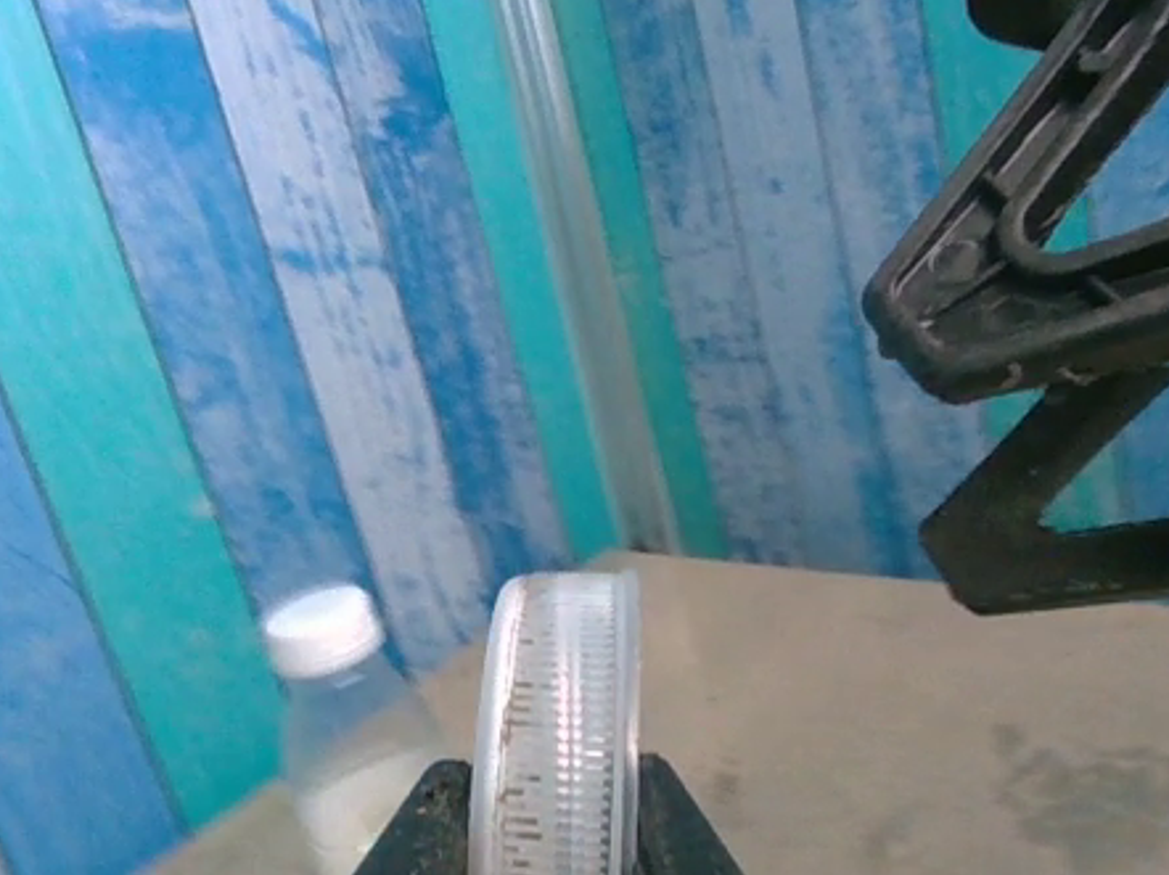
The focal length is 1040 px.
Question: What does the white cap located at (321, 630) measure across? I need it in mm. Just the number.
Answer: 40

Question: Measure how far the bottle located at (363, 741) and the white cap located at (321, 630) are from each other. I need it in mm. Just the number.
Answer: 46

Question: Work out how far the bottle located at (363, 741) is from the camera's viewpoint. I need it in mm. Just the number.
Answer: 373

